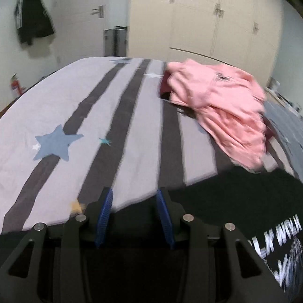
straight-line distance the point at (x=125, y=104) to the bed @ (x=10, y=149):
27 cm
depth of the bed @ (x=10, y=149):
18 cm
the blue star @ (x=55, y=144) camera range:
21 cm
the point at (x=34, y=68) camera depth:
120 cm
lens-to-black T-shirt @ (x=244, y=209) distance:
16 cm
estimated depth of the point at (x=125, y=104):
30 cm
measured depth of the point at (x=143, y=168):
20 cm
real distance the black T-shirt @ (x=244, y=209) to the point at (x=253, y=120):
19 cm
